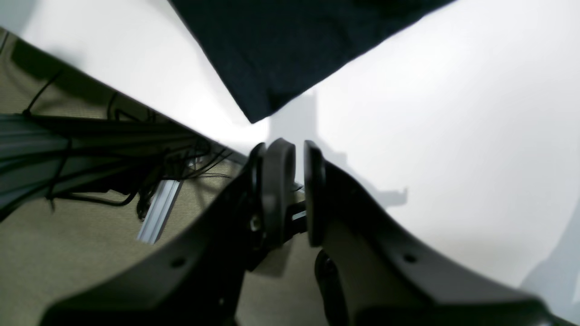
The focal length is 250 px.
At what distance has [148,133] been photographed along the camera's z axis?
410 mm

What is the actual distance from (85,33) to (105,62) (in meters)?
0.02

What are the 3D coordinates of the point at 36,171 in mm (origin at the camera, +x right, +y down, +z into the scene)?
(-224, 7, 215)

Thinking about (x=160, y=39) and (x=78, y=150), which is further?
(x=78, y=150)

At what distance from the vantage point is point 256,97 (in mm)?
188

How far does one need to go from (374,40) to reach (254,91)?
10.2 cm

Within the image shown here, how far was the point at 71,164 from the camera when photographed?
25.7 centimetres

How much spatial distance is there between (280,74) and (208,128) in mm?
69

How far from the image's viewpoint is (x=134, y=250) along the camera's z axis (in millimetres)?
934

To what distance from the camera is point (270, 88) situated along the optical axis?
7.47 inches

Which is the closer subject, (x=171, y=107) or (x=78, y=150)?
(x=171, y=107)

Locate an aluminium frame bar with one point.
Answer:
(156, 210)

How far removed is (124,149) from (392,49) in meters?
0.35

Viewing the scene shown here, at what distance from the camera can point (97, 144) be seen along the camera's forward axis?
0.956 ft

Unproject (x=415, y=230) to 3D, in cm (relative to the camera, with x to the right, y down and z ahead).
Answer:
(11.0, 5.9, 21.8)

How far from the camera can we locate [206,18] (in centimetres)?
17.9

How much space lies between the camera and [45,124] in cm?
24.8
